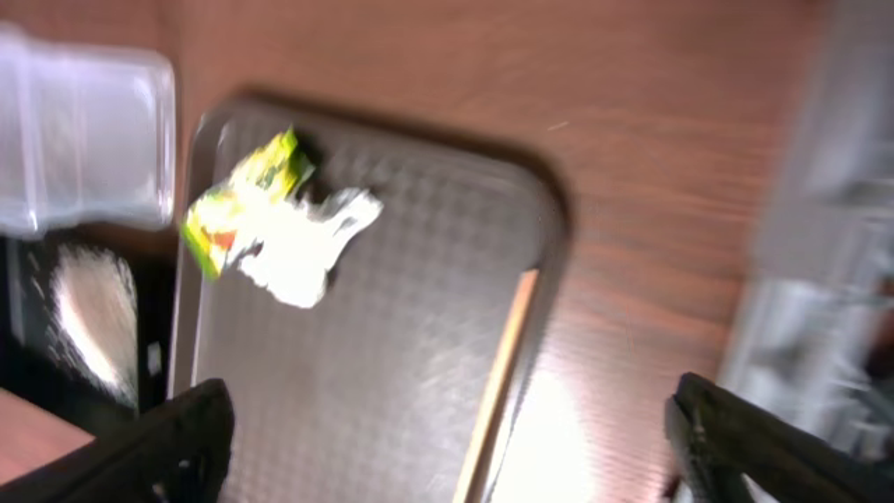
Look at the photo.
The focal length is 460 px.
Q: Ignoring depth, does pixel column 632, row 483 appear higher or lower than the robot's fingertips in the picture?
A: Lower.
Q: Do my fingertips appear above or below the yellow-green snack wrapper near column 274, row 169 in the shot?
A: Below.
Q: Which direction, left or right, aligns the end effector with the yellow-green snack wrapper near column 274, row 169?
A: Left.
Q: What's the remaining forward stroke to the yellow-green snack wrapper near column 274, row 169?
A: 259 millimeters.
